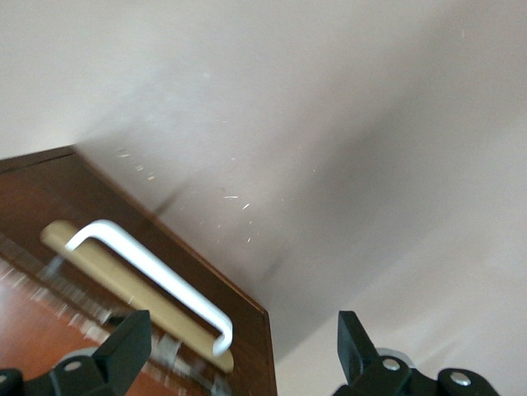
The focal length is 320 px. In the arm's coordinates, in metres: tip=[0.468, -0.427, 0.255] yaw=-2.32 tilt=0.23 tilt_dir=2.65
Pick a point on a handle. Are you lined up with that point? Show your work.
Handle: at (157, 276)
Going straight down, the gripper lands at: (245, 187)
Offset right in the image ≈ -0.077 m
Offset up in the image ≈ -0.033 m
Image right, in the arm's axes = (cos(yaw), sin(yaw)) = (cos(-2.32), sin(-2.32)) = (-0.681, -0.732)
Image up, in the arm's axes = (-sin(yaw), cos(yaw)) = (0.732, -0.681)
Move = offset right × image right + offset up × image up = -0.077 × (-0.681, -0.732) + (-0.033) × (0.732, -0.681) = (0.028, 0.079) m
Goal = tip + move = (0.468, -0.427) + (0.028, 0.079) = (0.496, -0.348) m
Length of the move = √(0.028² + 0.079²) = 0.084 m
Lined up (within 0.02 m)? 0.084 ≥ 0.02, so no
